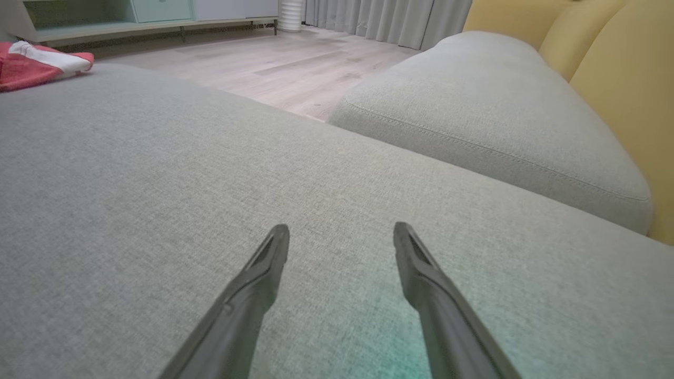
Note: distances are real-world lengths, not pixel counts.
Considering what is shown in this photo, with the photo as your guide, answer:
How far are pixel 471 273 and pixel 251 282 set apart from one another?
0.12 metres

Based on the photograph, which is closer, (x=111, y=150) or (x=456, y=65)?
(x=111, y=150)

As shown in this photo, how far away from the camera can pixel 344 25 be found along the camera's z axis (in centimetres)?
334.7

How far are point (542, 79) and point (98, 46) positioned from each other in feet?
8.32

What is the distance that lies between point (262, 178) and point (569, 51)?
1603 mm

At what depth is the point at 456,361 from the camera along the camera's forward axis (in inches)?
2.26

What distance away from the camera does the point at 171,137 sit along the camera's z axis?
0.694 feet

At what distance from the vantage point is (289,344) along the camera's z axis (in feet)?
0.33

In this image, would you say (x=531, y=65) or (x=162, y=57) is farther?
(x=162, y=57)

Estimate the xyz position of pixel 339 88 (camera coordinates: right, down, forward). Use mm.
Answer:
(12, -752, 1584)

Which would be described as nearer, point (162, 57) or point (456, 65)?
point (456, 65)

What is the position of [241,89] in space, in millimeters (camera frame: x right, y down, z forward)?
(-509, -647, 1374)

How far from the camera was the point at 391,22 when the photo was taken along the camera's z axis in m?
3.10

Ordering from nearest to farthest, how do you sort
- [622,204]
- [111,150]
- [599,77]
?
1. [111,150]
2. [622,204]
3. [599,77]

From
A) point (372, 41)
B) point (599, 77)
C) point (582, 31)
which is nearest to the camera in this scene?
point (599, 77)

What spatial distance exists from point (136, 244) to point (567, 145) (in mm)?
547

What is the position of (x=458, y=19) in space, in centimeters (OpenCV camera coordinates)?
(133.5, -212.1, 279.6)

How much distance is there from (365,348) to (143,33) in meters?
2.72

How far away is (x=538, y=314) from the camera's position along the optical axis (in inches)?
4.94

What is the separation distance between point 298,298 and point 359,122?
0.40m

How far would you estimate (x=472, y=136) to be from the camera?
40.9 cm

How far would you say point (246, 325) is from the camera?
6.9cm

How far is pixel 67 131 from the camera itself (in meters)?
0.20
